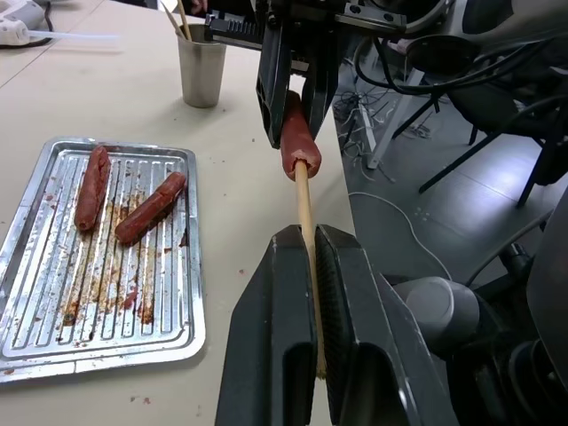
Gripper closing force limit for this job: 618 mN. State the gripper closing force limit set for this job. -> The gripper closing force limit is 618 mN.
Need depth of the cup located at (202, 76) from the camera. -> Along the camera's viewing axis, the cup located at (202, 76) is 16.7 inches out.
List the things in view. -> Sausages, metal tray, wooden sticks, metal cup, black grippers, table, cables
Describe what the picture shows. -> Black robot grippers hold a sausage and a wooden stick over a pale table, beside a metal tray with two more sausages on it.
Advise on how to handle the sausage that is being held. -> Grip it gently but firmly so it doesn't get squashed or slip while the stick is pushed in.
What depth does the camera see the silver tray located at (54, 293) at? -> The camera sees the silver tray located at (54, 293) at a depth of 9.5 inches.
